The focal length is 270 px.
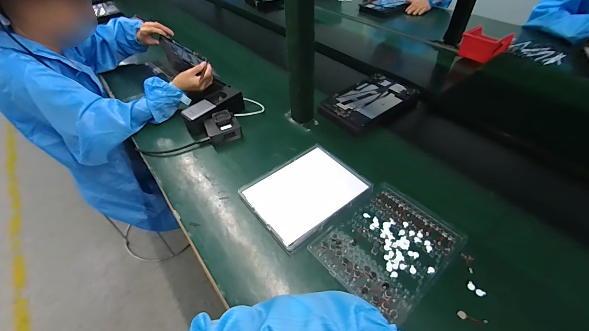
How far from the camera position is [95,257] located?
1.278 m

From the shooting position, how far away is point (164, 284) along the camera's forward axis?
3.857 feet

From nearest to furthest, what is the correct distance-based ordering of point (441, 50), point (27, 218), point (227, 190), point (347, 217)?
point (347, 217) < point (227, 190) < point (441, 50) < point (27, 218)

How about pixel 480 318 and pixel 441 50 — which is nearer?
pixel 480 318

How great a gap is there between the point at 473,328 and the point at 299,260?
254 mm

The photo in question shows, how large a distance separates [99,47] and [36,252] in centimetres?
115.8

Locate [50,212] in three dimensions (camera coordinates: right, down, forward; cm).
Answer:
(-135.1, 26.2, 150.6)

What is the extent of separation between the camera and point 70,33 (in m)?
0.708

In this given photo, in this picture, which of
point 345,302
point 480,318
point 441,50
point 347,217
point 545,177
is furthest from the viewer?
point 441,50

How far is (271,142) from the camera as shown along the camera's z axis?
659mm

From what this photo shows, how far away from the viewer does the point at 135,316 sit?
3.579ft

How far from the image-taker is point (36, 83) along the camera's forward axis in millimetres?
629

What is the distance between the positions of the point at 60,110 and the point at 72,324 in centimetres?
90.0

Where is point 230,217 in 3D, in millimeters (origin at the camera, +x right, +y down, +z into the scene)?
(-122, 99, 518)

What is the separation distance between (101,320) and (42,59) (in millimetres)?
971

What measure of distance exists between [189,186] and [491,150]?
1112 mm

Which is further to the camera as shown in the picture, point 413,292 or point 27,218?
point 27,218

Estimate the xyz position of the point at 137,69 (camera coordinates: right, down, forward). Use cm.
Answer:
(-57.5, -35.2, 99.5)

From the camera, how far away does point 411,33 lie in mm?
1418

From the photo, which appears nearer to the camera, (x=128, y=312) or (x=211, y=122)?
(x=211, y=122)

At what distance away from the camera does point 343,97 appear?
0.749 metres

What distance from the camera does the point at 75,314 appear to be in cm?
109.0

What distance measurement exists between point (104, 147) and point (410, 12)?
133.1cm
